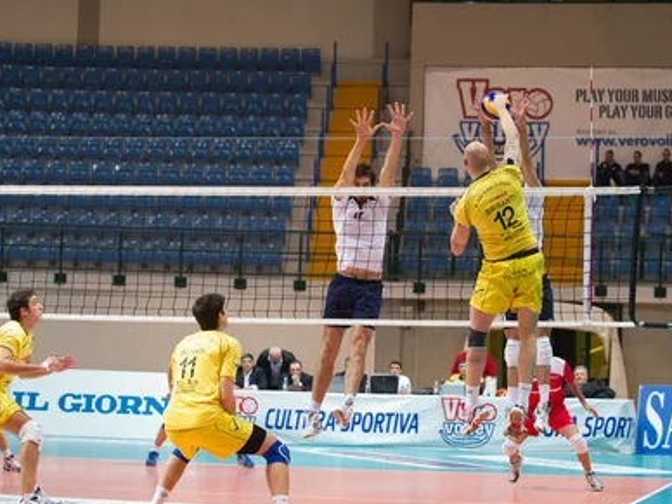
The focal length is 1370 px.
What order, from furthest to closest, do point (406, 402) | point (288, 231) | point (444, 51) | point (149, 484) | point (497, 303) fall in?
point (444, 51) → point (288, 231) → point (406, 402) → point (149, 484) → point (497, 303)

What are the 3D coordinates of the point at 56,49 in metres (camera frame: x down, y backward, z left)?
(-4.22, -28.84, 5.82)

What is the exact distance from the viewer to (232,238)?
2400cm

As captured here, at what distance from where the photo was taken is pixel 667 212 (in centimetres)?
2376

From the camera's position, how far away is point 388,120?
26.8 meters

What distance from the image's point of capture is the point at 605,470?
1553cm

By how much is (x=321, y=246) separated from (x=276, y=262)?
843mm

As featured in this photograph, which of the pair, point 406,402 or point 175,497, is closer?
point 175,497

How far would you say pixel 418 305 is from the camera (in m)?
23.7

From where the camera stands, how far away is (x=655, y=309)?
2312 cm

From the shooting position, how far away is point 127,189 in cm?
1223

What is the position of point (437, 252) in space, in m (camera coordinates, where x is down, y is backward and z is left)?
(0.00, -22.81, -1.69)

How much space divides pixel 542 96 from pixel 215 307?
1777cm

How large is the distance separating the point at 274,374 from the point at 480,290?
1073cm

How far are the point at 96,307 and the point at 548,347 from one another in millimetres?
13611

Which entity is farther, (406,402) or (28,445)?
(406,402)

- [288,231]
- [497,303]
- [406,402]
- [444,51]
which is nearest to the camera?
[497,303]

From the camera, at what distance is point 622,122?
2581cm

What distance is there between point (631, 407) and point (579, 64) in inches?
377

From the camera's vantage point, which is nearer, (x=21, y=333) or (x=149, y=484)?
(x=21, y=333)

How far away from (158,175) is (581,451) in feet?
42.7

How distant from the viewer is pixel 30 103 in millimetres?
27131

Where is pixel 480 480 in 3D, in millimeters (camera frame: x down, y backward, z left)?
(2354, -14021, -1488)
